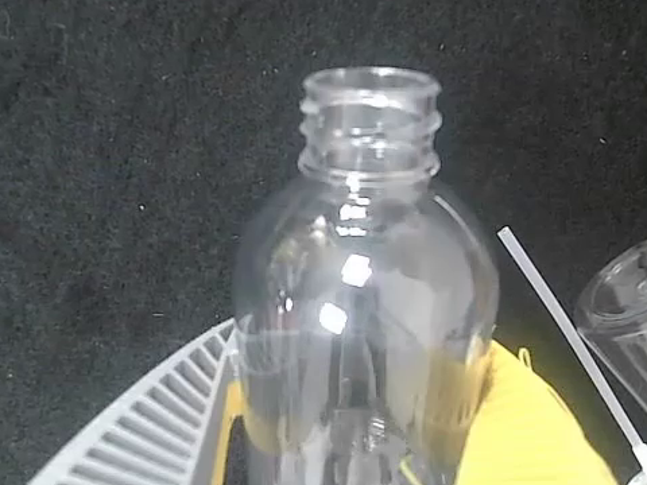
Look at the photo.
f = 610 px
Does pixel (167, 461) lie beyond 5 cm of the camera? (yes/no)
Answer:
Yes
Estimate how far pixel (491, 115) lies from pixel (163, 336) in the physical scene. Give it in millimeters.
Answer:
~113 mm
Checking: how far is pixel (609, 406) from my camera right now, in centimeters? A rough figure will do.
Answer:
18 cm from the camera.
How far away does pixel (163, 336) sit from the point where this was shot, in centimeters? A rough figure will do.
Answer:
Around 18 cm.
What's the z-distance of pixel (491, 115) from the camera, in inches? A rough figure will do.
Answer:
Estimated at 7 in.
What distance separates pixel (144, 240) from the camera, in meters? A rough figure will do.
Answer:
That's 0.18 m.
